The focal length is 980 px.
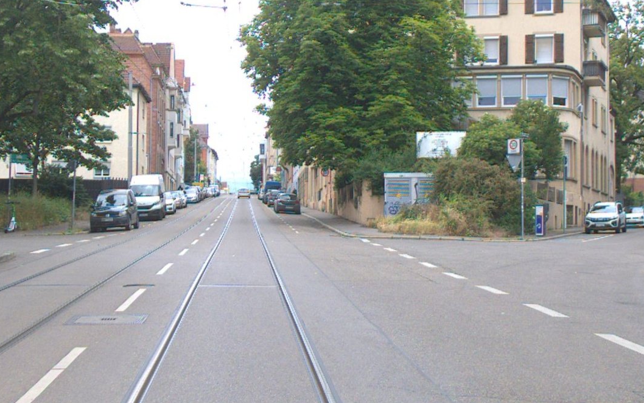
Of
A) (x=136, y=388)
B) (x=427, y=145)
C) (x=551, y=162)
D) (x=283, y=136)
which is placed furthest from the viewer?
(x=283, y=136)

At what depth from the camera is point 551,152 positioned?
5026 centimetres

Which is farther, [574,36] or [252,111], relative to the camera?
[574,36]

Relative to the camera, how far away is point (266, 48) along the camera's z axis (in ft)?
187

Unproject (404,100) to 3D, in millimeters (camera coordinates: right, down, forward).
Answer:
(4234, -4975, 50822)

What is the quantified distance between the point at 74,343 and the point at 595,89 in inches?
2671

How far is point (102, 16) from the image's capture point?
4252 centimetres

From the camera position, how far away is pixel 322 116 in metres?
51.3

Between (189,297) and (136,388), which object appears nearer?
(136,388)

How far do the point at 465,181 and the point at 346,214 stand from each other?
14.6m

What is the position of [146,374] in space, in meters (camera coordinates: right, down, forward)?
(-1.48, 1.39, 8.27)

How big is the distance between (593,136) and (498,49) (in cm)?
991

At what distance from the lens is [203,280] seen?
699 inches

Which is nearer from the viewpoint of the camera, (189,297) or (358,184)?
(189,297)

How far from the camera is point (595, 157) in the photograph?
2902 inches

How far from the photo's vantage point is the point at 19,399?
7.32m

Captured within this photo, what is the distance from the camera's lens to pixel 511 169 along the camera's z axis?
4789 centimetres

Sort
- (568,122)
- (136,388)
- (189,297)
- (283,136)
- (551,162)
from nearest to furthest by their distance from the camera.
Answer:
(136,388)
(189,297)
(551,162)
(283,136)
(568,122)

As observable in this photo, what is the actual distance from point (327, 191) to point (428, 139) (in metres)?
20.9

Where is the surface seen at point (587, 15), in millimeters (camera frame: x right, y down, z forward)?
(17928, -11973, 67267)

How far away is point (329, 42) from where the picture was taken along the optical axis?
54.0 metres

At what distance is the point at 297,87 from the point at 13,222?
59.9 feet

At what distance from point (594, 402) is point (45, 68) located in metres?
37.8
